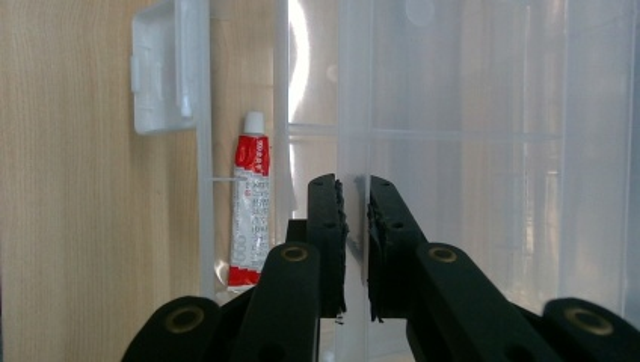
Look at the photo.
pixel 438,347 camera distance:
64mm
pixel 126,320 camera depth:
231mm
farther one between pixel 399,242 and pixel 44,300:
pixel 44,300
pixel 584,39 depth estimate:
200mm
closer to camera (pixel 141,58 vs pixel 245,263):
pixel 141,58
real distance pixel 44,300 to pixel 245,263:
131mm
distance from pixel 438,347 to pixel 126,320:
241mm
